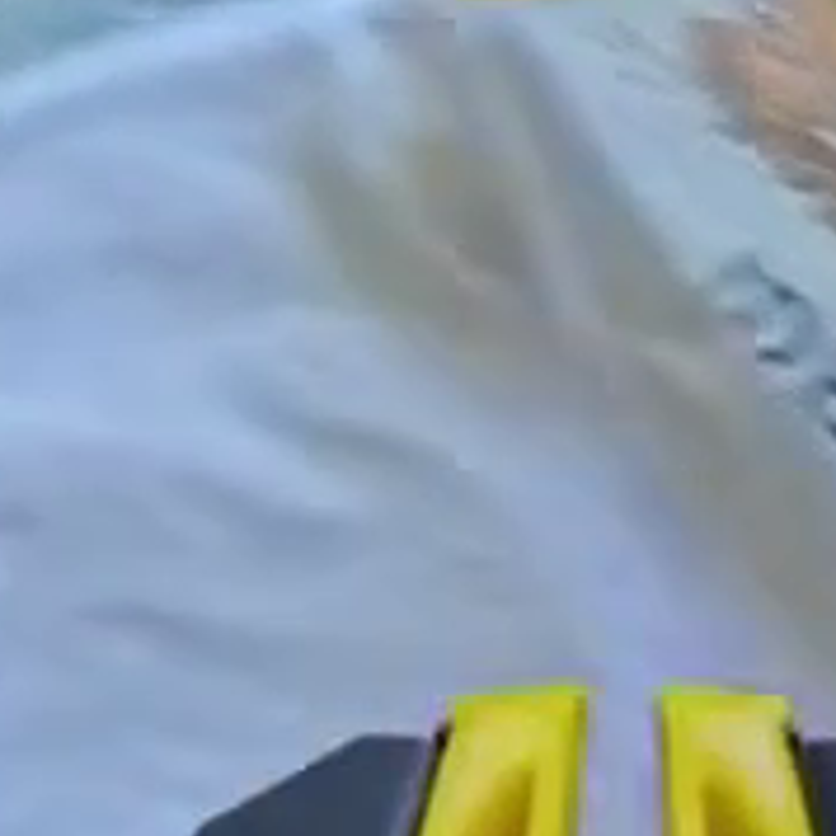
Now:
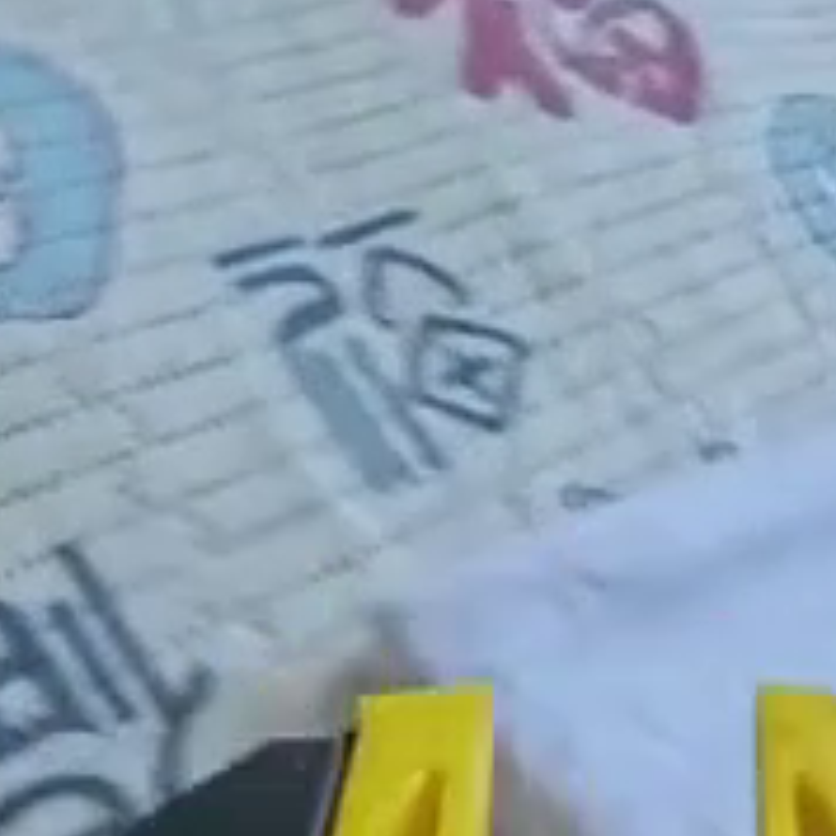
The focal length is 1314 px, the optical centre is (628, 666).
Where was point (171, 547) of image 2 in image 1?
out of view
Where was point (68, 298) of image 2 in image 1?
out of view
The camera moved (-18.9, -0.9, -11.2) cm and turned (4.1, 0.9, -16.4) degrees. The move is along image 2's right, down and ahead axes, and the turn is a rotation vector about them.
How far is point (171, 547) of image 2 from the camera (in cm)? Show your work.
In image 1: out of view, so can't triangulate
Depth by eye ≈ 26.6 cm
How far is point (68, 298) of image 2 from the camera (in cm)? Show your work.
In image 1: out of view, so can't triangulate
Depth by eye ≈ 27.3 cm
